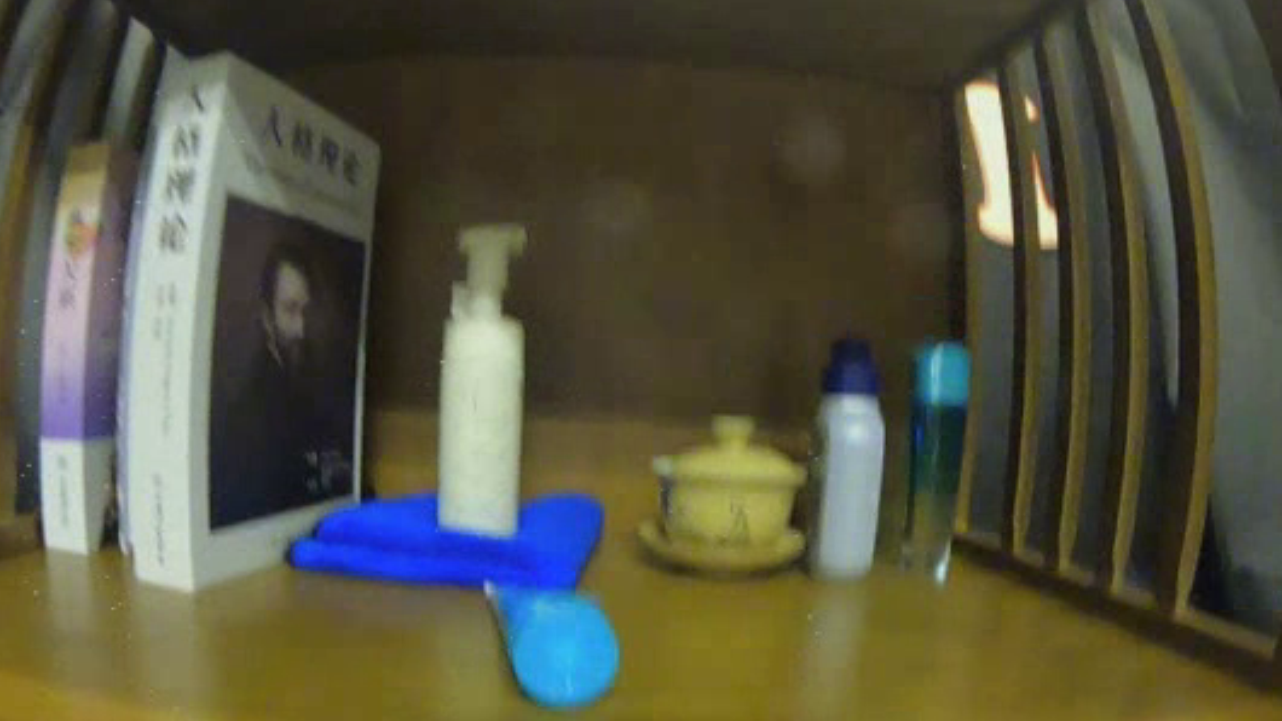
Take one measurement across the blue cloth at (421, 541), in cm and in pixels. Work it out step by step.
Actual size ≈ 14.2 cm
Edges: (293, 541), (596, 541)
Size in the image = 596 - 293 = 303 px
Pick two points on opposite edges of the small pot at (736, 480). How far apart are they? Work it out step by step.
Actual size ≈ 6.8 cm
Edges: (662, 484), (805, 478)
Size in the image = √((805 - 662)² + (484 - 478)²) = 143 px
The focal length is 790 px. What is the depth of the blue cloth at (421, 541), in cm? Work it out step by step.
Depth = focal length × actual size / size in the image = 790 × 14.2 / 303 = 37.0 cm
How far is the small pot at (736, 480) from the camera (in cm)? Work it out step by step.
Depth = focal length × actual size / size in the image = 790 × 6.8 / 143 = 37.6 cm
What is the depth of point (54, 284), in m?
0.322
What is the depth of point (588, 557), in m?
0.389
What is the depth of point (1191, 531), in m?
0.232
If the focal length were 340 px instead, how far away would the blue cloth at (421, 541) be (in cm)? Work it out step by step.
Depth = focal length × actual size / size in the image = 340 × 14.2 / 303 = 15.9 cm
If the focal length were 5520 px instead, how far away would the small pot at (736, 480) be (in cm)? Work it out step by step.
Depth = focal length × actual size / size in the image = 5520 × 6.8 / 143 = 262.5 cm
